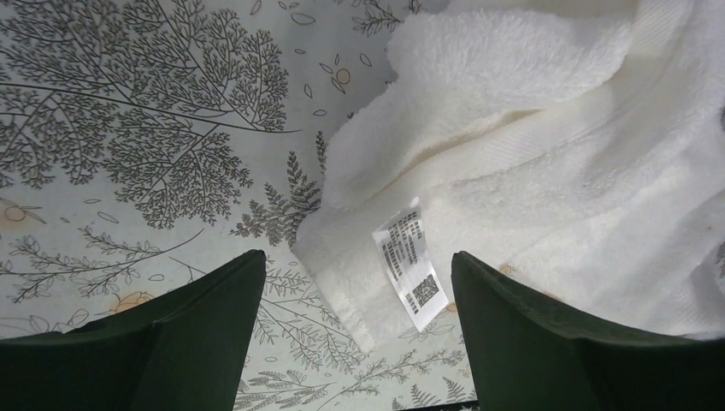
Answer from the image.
- The towel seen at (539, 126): still ahead of the fingertips after they advance 10 centimeters in the direction they face?
= No
- Say whether the arm needs to shift left or right to align with the towel.
= right
